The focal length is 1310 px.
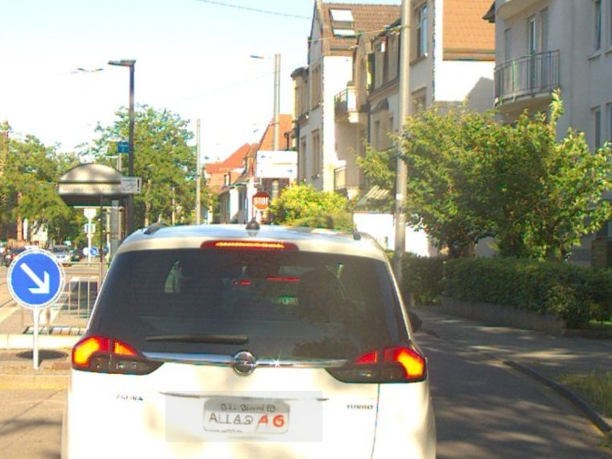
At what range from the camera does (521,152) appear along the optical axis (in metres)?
29.1

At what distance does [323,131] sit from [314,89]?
346 centimetres

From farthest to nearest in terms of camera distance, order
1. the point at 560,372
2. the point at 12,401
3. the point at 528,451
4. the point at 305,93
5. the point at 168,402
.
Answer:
the point at 305,93, the point at 560,372, the point at 12,401, the point at 528,451, the point at 168,402

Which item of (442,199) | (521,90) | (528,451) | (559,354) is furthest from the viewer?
(521,90)

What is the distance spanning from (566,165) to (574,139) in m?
0.69

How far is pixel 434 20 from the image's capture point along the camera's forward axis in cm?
5060

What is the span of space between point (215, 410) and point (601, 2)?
102 ft

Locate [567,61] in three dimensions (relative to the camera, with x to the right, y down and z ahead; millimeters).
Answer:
(6951, -4269, 35725)

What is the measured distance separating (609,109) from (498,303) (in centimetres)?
893

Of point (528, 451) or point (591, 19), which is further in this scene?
point (591, 19)

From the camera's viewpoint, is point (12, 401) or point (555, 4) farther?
point (555, 4)

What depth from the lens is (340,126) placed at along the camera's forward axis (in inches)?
2661

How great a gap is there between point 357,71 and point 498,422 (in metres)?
55.5

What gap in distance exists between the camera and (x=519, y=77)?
3967 centimetres

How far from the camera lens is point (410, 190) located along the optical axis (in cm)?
3629

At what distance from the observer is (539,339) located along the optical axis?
23250 millimetres

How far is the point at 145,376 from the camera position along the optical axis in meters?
5.84

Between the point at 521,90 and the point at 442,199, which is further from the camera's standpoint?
the point at 521,90

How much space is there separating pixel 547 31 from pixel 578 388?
23.8 meters

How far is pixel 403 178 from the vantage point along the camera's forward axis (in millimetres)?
35061

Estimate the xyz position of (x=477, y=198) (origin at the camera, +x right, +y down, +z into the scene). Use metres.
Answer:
(3.98, -0.70, 31.13)

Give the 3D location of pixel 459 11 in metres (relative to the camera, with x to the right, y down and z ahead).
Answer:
(5.81, -7.92, 50.77)

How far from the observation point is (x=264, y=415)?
234 inches
